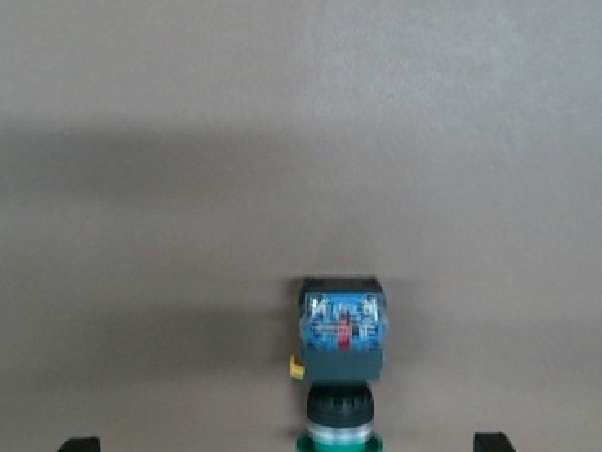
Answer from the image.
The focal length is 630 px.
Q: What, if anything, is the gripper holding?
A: Nothing
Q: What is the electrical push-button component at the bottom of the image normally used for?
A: Switching an electrical circuit
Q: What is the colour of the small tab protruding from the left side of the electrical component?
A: Yellow
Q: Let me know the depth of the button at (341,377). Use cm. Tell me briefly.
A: Roughly 24.8 cm.
